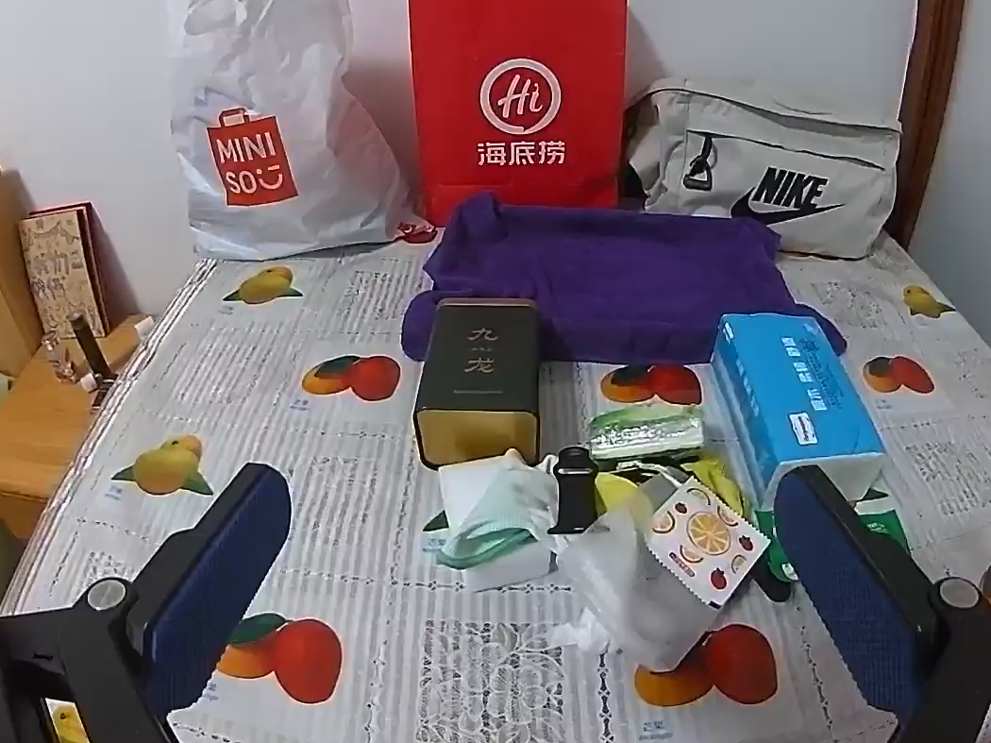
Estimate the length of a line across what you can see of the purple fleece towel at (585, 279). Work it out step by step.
Real size ≈ 33.8 cm
Edge pixels: (429, 275), (785, 285)
Size in pixels = √((785 - 429)² + (285 - 275)²) = 356 px
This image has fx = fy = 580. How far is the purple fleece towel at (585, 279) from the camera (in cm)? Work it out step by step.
Distance from the camera = focal length × real size / size in pixels = 580 × 33.8 / 356 = 55.1 cm
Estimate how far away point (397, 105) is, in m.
0.689
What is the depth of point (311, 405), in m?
0.430
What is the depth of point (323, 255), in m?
0.609
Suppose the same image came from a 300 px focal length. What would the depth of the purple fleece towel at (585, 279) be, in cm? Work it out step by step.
Distance from the camera = focal length × real size / size in pixels = 300 × 33.8 / 356 = 28.5 cm
